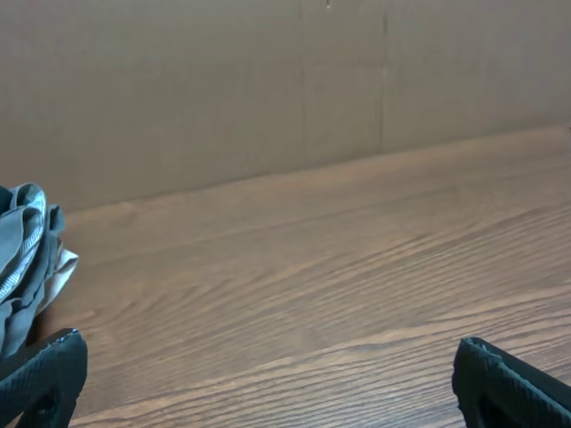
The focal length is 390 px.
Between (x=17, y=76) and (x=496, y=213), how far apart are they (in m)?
0.632

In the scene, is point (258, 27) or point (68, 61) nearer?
point (68, 61)

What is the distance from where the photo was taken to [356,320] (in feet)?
1.123

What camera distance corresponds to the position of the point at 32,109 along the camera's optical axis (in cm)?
50.2

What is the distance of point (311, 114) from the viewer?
63.0cm

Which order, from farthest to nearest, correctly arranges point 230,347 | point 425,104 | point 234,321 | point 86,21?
point 425,104
point 86,21
point 234,321
point 230,347

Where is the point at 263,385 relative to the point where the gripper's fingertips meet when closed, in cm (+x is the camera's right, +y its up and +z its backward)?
(-1.2, -9.5, -19.3)

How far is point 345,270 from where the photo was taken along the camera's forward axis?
0.405 metres

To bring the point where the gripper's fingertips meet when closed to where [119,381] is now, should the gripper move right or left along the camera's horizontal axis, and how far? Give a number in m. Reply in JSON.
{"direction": "left", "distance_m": 0.127}

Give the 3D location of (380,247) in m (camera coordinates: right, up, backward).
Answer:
(0.106, -0.038, -0.439)

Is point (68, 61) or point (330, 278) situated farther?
point (68, 61)

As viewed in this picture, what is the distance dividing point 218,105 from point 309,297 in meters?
0.340

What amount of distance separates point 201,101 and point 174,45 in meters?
0.083

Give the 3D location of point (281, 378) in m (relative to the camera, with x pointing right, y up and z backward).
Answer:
(-0.003, -0.126, -0.294)

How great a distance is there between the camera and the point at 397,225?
0.478m

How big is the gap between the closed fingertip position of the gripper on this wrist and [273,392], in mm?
212

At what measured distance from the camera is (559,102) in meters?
0.786

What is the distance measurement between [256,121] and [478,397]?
0.559 meters

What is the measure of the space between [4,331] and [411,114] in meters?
0.652

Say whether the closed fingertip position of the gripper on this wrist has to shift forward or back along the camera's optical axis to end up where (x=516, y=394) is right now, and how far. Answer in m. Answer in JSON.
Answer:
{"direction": "back", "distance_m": 0.022}

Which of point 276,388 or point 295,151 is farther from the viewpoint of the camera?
point 295,151

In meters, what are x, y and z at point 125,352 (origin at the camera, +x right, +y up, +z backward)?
(-0.137, -0.119, -0.324)

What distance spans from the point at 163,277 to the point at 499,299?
0.331 m

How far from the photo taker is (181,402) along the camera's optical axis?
0.918 ft

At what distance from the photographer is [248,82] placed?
575mm

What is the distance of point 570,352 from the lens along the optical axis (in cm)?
30.0

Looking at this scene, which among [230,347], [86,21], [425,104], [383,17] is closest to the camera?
[230,347]
